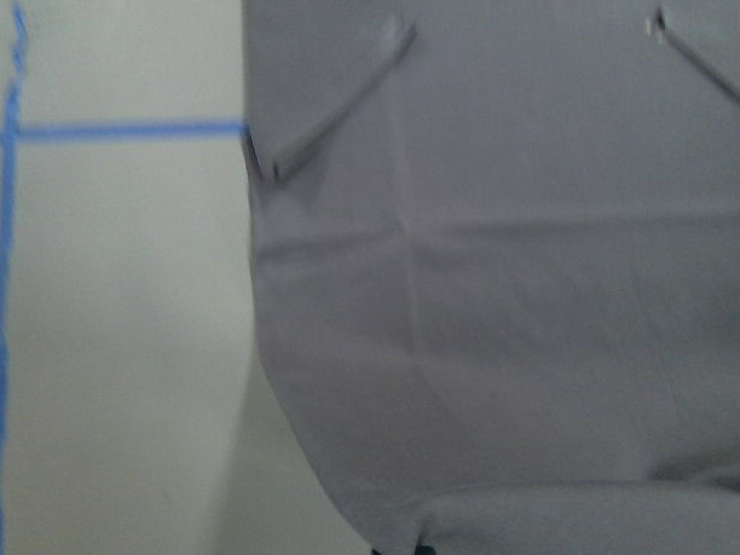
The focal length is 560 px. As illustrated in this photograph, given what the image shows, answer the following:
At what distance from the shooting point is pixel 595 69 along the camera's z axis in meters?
0.441

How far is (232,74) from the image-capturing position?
0.410 meters

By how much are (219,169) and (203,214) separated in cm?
3.5

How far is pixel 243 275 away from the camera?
1.237ft

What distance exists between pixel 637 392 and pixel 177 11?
1.409 ft

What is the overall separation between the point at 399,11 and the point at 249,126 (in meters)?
0.150

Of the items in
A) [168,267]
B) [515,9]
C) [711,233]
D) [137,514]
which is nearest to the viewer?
[137,514]

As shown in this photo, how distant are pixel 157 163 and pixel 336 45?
0.522 feet

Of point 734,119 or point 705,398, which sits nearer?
point 705,398

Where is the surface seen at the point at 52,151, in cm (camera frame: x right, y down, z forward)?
(-21.8, -8.6, 38.3)

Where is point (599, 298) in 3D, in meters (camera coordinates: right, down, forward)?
(0.162, 0.015, 0.399)

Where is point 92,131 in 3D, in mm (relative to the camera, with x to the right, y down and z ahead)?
(-193, -102, 390)

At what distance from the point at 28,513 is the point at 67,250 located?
0.534 ft

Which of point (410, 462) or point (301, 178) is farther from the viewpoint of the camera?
point (301, 178)

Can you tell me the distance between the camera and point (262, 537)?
0.345m

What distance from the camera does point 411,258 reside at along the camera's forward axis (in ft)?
1.279

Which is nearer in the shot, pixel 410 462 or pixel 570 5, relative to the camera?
pixel 410 462

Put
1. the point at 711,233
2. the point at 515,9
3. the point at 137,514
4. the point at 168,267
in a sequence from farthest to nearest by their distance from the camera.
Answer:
the point at 515,9 → the point at 711,233 → the point at 168,267 → the point at 137,514

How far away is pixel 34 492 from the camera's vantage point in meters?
0.336

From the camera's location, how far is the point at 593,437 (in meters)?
0.378

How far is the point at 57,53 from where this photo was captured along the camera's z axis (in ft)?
1.310

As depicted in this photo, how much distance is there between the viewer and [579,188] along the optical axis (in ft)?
1.359

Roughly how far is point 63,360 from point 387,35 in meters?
0.324
